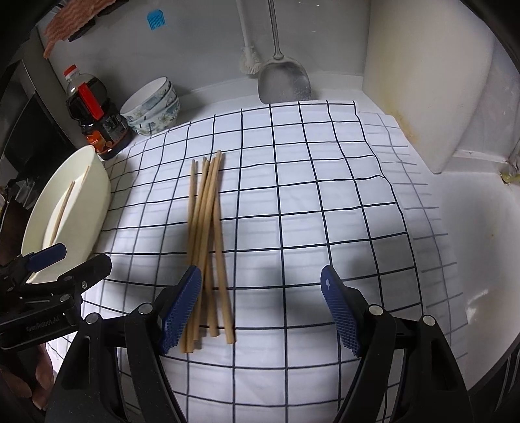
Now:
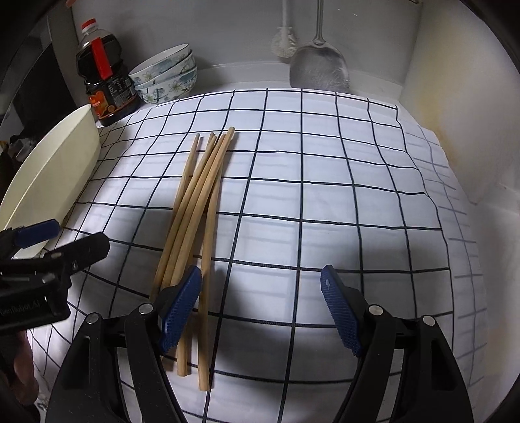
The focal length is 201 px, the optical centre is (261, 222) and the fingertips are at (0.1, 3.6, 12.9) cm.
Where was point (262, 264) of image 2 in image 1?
[257, 249]
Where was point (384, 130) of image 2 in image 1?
[344, 126]
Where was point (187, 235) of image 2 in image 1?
[202, 239]
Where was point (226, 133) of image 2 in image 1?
[215, 155]
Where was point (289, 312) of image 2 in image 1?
[280, 278]
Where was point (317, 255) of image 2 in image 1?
[295, 237]
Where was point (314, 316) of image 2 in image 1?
[299, 279]
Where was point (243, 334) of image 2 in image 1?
[252, 298]
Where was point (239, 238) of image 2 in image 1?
[238, 234]
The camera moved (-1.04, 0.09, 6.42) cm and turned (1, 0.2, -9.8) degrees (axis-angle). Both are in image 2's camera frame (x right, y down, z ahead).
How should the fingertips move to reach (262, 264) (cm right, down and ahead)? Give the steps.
In image 1: (257, 249)
Lens distortion: small
Without the rotation = (257, 249) rotated by (-1, -0.2, 9.8) degrees = (251, 251)
Parallax in y = 251 − 264 = -13 px
Pixels from centre = 251 − 222 = 29 px
Depth = (focal length × move down − pixels from centre × move ahead) / parallax = (201 × 0.09 − 29 × 6.42) / (-13) = (18.09 − 186.18) / (-13) = -168.09 / (-13) = 12.9 cm
Right of the camera = (x − centre x) × depth / focal length = (262 − 261) × 12.9 / 201 = 0.1 cm
Down from the camera = (y − centre y) × depth / focal length = (264 − 222) × 12.9 / 201 = 2.7 cm
From the fingertips = (right, down, depth) − fingertips = (0.1, 2.7, 12.9) − (0.1, 3.6, 12.9) = (0.0, -0.9, 0.0) cm
Between the fingers? yes
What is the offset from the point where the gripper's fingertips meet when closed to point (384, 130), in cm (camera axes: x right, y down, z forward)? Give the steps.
In image 1: (344, 126)
Lens distortion: too large to triangulate
Depth ≈ 20.4 cm
Right of the camera ≈ 16.1 cm
Down from the camera ≈ -11.9 cm
From the fingertips = (right, down, depth) − fingertips = (16.1, -11.9, 20.4) − (0.1, 3.6, 12.9) = (16.0, -15.5, 7.5) cm
Between the fingers? no
